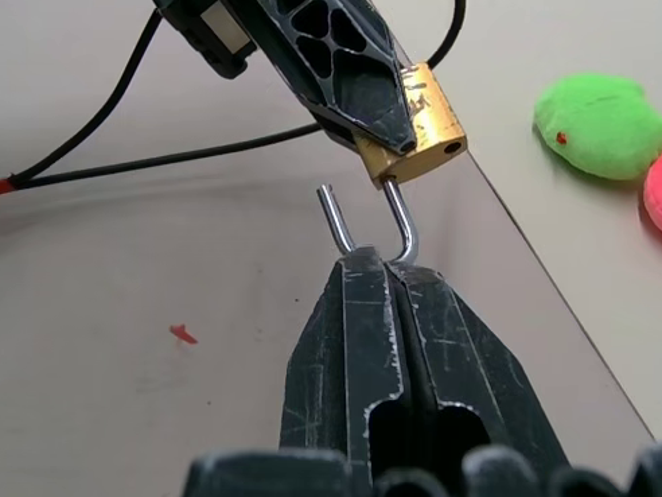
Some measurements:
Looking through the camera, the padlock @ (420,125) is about 121 millimeters away.
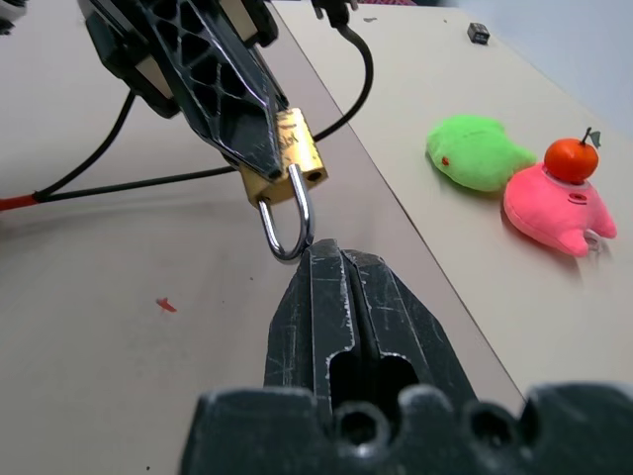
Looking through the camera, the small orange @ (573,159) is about 337 millimeters away.
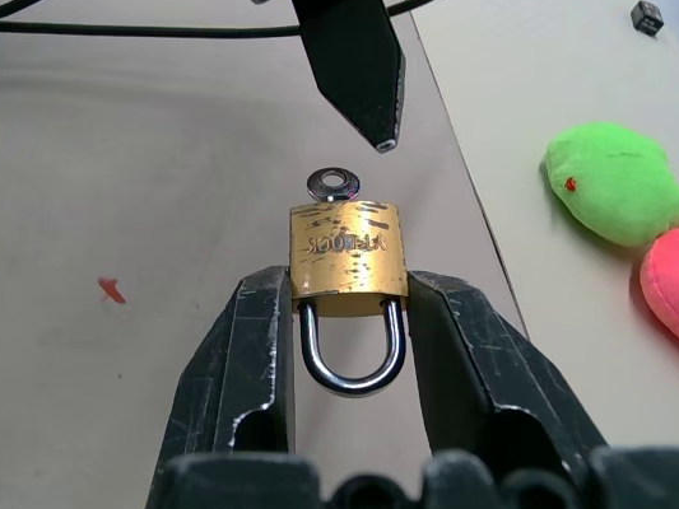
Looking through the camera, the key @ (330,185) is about 119 millimeters away.
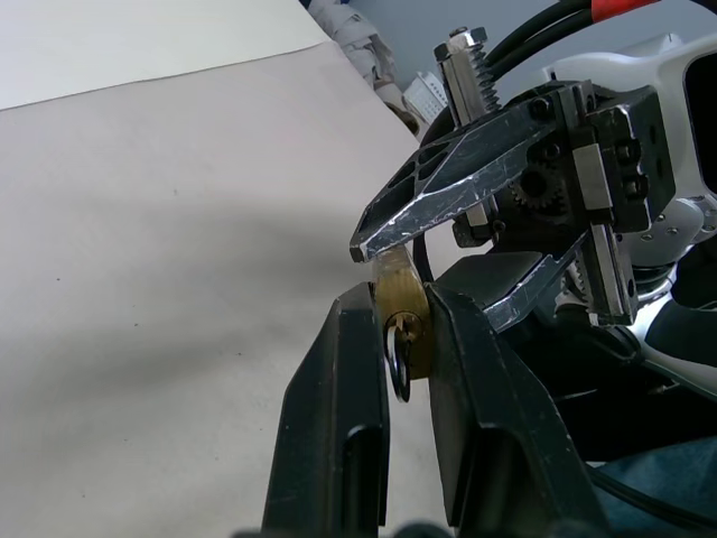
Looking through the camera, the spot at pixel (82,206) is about 219 millimeters away.
